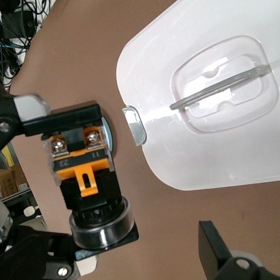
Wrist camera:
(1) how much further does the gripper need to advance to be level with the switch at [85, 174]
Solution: 1 inch
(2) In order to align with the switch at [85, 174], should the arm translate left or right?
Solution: left
